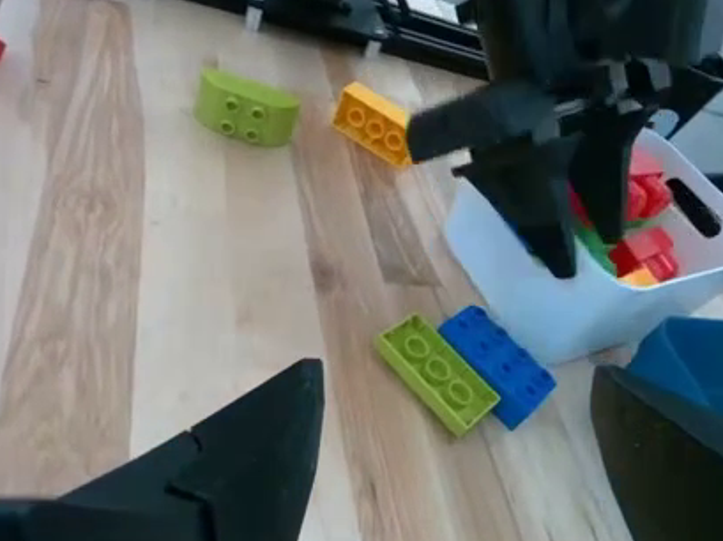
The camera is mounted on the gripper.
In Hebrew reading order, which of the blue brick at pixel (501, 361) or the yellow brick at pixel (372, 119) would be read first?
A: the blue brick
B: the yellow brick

A

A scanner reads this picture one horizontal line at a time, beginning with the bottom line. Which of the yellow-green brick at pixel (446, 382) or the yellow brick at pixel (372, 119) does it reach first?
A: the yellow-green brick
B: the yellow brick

A

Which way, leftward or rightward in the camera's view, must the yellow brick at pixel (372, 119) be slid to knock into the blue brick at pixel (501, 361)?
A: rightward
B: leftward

A

